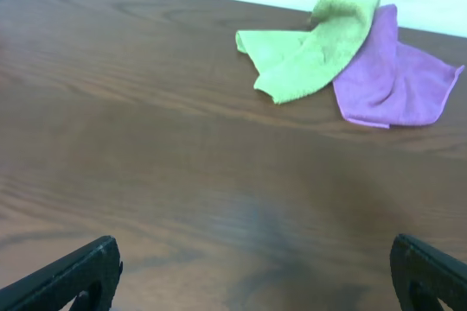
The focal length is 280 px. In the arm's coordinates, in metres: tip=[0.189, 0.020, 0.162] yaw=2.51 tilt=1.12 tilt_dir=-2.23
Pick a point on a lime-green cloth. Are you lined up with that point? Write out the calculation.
Lime-green cloth: at (300, 59)
Where the gripper would land if it went straight down: below the image
Offset right in the image ≈ 0.083 m
Offset up in the image ≈ 0.361 m
Image right, in the arm's axes = (cos(yaw), sin(yaw)) = (cos(2.51), sin(2.51)) = (-0.807, 0.590)
Image up, in the arm's axes = (-sin(yaw), cos(yaw)) = (-0.590, -0.807)
Move = offset right × image right + offset up × image up = 0.083 × (-0.807, 0.590) + 0.361 × (-0.590, -0.807) = (-0.280, -0.242) m
New position = tip + move = (0.189, 0.020) + (-0.280, -0.242) = (-0.091, -0.222) m
Length of the move = √((-0.280)² + (-0.242)²) = 0.370 m
Lined up (within 0.02 m)? 0.370 ≥ 0.02, so no
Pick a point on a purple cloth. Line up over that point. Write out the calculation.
Purple cloth: at (394, 83)
Where the gripper would land if it went straight down: below the image
Offset right in the image ≈ 0.220 m
Offset up in the image ≈ 0.314 m
Image right, in the arm's axes = (cos(yaw), sin(yaw)) = (cos(2.51), sin(2.51)) = (-0.807, 0.590)
Image up, in the arm's axes = (-sin(yaw), cos(yaw)) = (-0.590, -0.807)
Move = offset right × image right + offset up × image up = 0.220 × (-0.807, 0.590) + 0.314 × (-0.590, -0.807) = (-0.363, -0.124) m
New position = tip + move = (0.189, 0.020) + (-0.363, -0.124) = (-0.174, -0.104) m
Length of the move = √((-0.363)² + (-0.124)²) = 0.384 m
Lined up before the move (within 0.02 m)? 0.384 ≥ 0.02, so no
